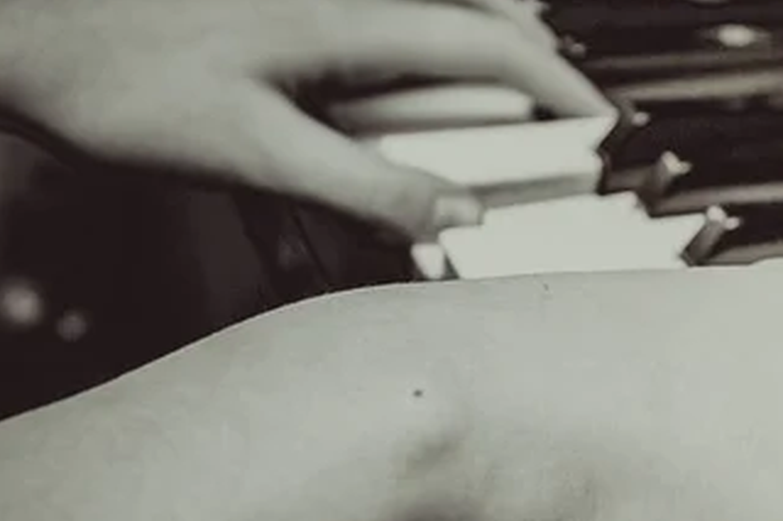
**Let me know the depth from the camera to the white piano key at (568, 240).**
57 centimeters.

